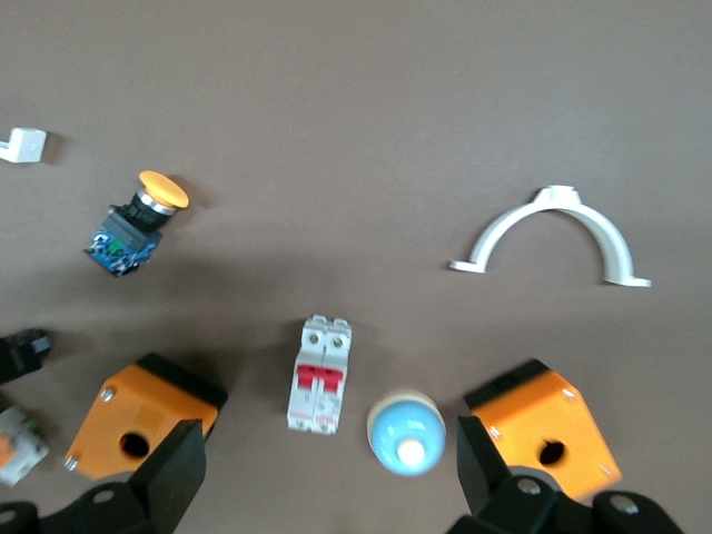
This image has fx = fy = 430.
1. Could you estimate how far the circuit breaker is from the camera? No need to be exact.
286 mm.
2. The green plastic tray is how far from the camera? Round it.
Not in this picture.
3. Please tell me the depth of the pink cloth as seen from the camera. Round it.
Can't see any pink cloth.
